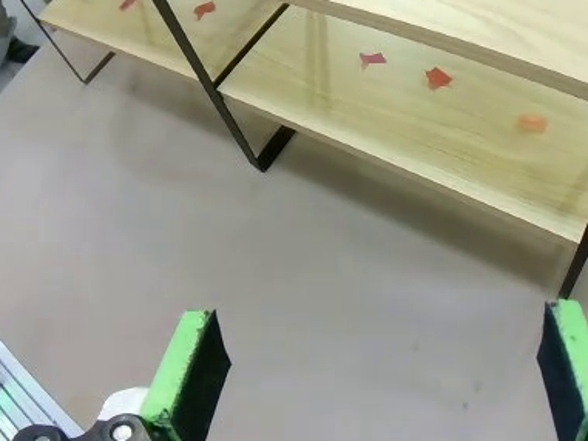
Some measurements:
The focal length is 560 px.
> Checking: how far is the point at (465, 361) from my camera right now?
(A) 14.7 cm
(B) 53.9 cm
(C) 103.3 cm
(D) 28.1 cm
(B)
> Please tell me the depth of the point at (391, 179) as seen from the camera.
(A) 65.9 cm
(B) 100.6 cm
(A)
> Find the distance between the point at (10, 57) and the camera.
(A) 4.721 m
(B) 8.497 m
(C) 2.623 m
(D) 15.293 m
(C)
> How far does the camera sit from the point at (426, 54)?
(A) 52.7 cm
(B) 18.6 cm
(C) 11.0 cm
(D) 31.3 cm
(A)
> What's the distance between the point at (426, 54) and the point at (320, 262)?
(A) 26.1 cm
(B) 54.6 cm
(A)
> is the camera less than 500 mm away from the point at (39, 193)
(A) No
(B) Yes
(A)
